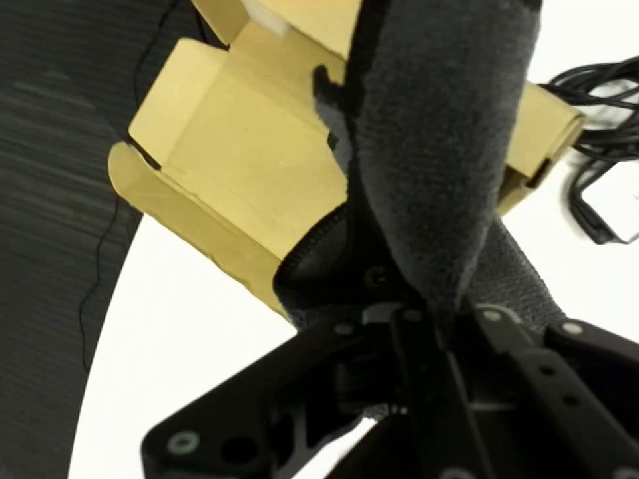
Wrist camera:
**Question:** Compared to the spot at pixel x=582, y=152, how much farther from the lens is the spot at pixel x=190, y=333? Report lengths in inches. A rough figure will do.
**Answer:** approximately 4 in

**Question:** Checking: how far is the spot at pixel x=98, y=94 from my camera right now? Report lengths in inches. A rough figure will do.
**Answer:** approximately 57 in

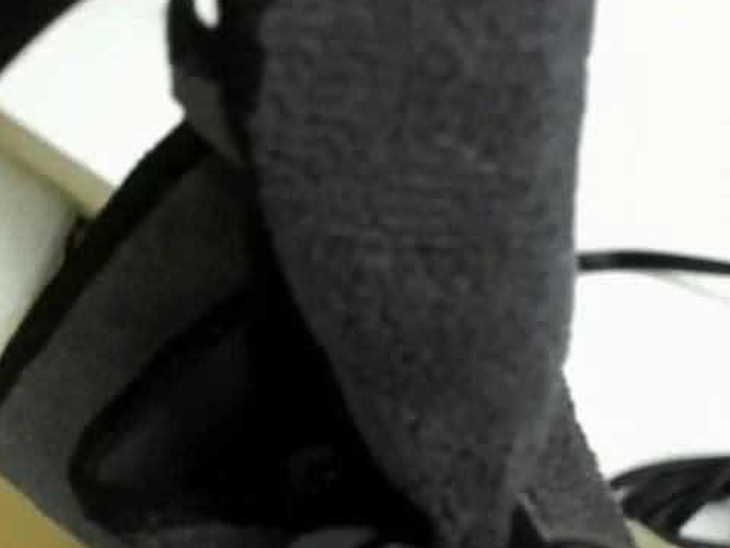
**Question:** Checking: how far is the spot at pixel x=482, y=433 from my camera right now? Report lengths in inches. A rough figure will do.
**Answer:** approximately 5 in

